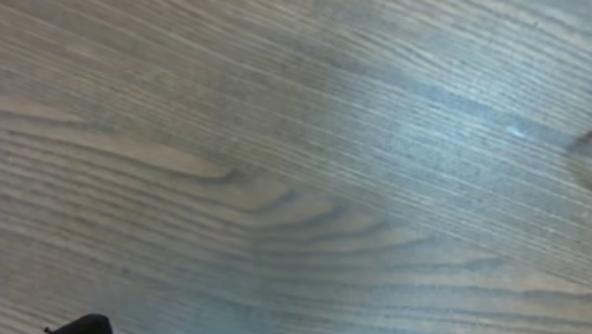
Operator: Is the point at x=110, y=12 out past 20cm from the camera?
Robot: yes
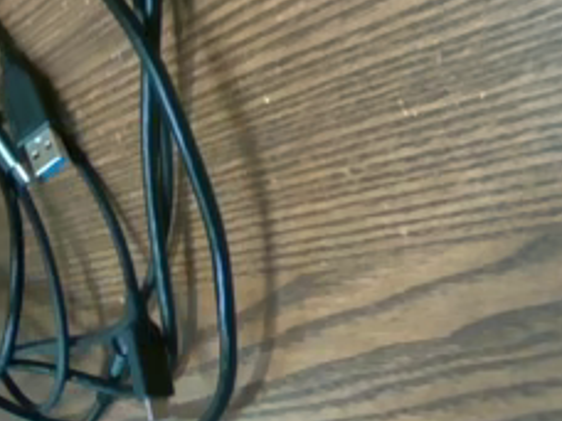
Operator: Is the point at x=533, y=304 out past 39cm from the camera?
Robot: no
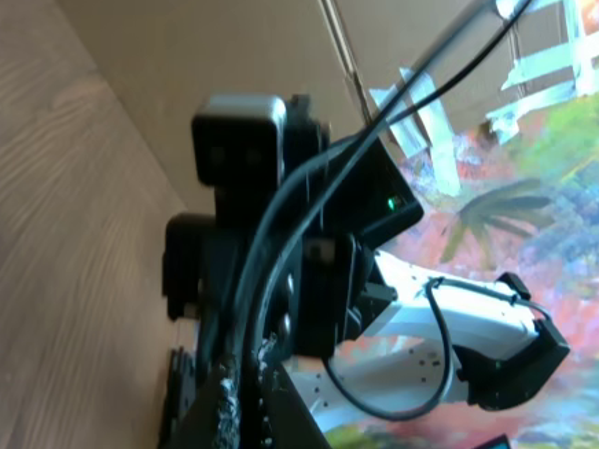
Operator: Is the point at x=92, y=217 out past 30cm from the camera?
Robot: yes
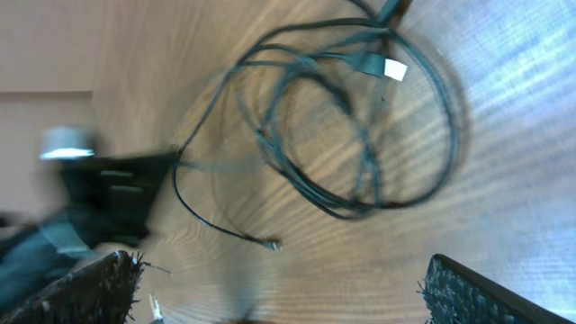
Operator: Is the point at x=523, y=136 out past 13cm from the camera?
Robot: yes
